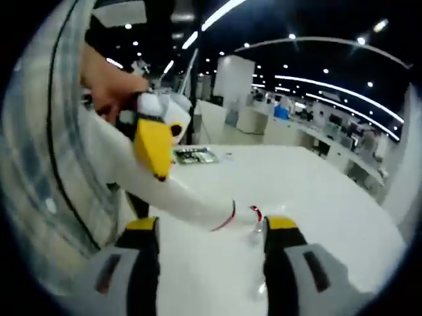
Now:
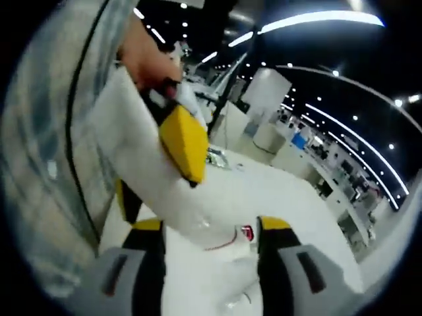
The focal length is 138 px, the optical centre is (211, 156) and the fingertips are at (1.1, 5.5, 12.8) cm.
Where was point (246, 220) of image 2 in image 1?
[250, 204]
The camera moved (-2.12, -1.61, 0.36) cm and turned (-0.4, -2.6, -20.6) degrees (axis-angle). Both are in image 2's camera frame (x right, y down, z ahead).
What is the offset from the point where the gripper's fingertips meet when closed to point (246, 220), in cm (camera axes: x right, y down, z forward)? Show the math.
Match in image 1: (250, 204)
Lens distortion: small
Without the rotation = (250, 204) rotated by (0.4, 2.6, 20.6) degrees = (237, 215)
Shift in x = 237 − 246 = -9 px, too small to triangulate
Depth by eye ≈ 31.7 cm
Right of the camera ≈ 9.1 cm
Down from the camera ≈ 16.1 cm
Offset = (right, down, depth) − fingertips = (9.1, 16.1, 31.7) − (1.1, 5.5, 12.8) = (8.0, 10.6, 18.9) cm
Is that point where the fingertips would close? no
